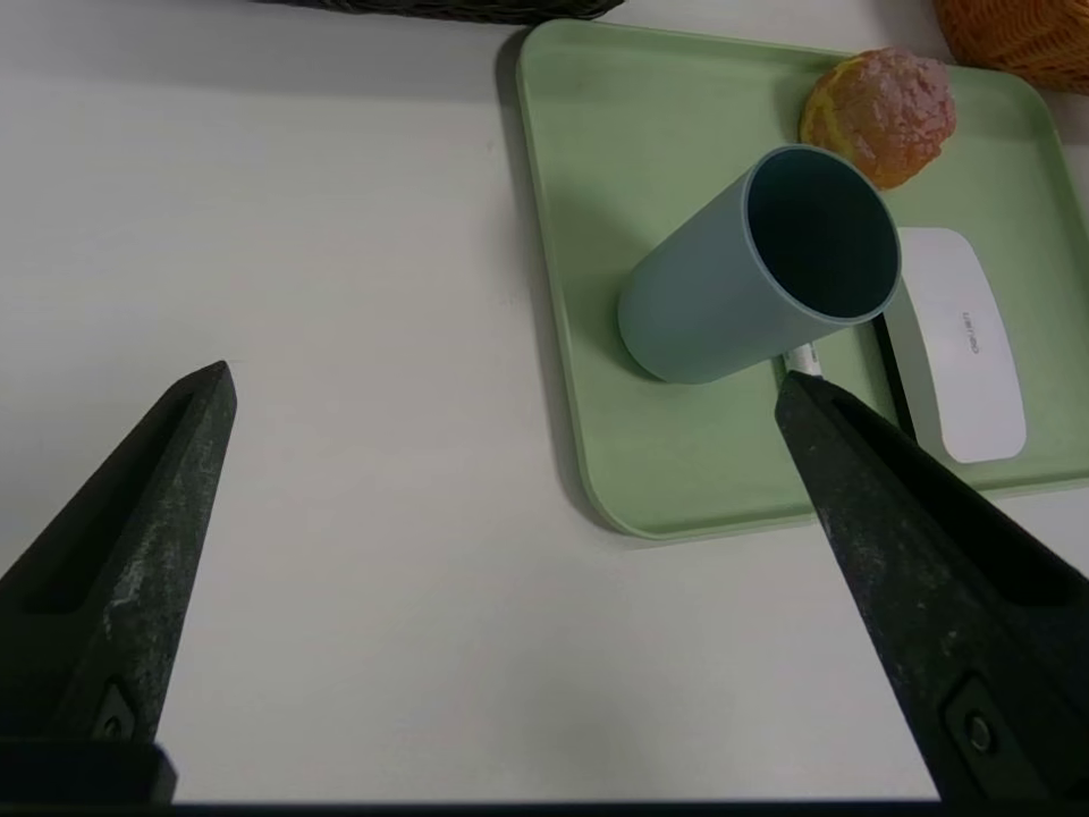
- width across the cup: 2.6 in
- the cup camera depth: 10.4 in
